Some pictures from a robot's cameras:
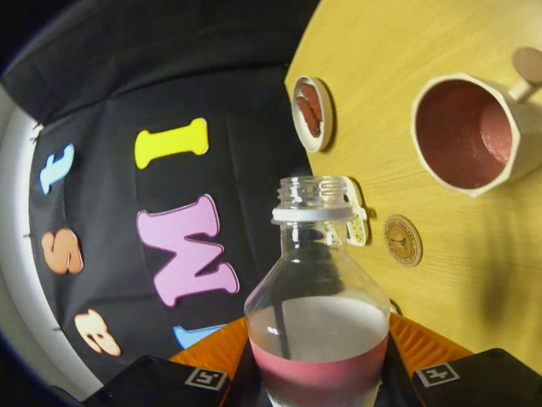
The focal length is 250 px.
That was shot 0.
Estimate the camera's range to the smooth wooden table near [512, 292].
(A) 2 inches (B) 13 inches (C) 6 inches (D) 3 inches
(C) 6 inches
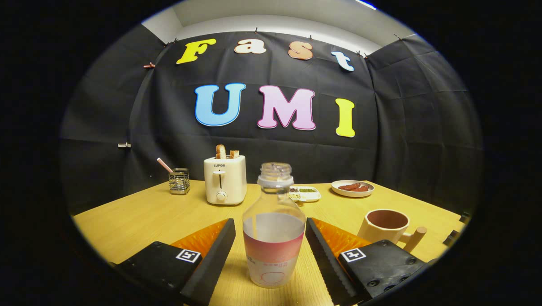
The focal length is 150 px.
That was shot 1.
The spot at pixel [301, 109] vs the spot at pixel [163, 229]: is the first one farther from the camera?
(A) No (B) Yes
(B) Yes
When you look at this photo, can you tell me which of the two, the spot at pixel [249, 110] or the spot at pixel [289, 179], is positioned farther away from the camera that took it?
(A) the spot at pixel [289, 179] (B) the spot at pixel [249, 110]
(B) the spot at pixel [249, 110]
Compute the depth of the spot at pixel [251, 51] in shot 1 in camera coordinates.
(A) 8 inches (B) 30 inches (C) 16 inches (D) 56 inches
(B) 30 inches
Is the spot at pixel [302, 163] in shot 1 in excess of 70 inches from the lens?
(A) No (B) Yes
(A) No
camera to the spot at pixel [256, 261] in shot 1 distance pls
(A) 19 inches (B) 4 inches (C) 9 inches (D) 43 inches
(B) 4 inches
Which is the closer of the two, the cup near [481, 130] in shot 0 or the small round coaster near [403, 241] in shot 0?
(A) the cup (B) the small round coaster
(A) the cup
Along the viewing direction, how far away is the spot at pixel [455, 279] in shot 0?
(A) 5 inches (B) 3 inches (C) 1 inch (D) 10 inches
(D) 10 inches
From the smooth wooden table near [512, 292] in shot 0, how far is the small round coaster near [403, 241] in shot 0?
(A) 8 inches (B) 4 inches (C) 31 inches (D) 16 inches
(A) 8 inches
